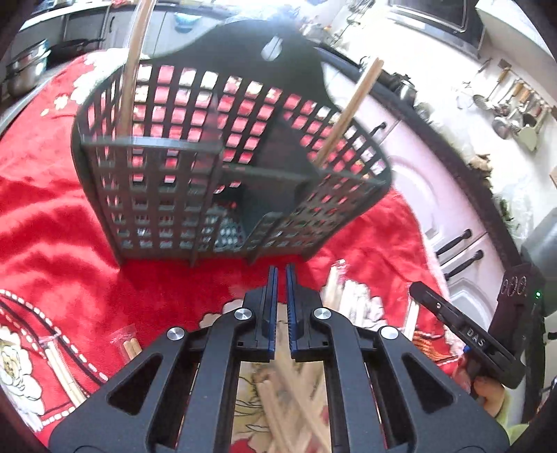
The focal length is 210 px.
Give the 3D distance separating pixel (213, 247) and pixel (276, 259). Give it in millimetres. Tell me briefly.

roughly 64 mm

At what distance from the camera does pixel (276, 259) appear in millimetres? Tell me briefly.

It's about 192 mm away.

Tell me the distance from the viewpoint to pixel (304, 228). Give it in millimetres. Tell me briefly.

Roughly 158 mm from the viewpoint.

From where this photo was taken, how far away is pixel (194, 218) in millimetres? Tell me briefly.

113 mm, roughly.

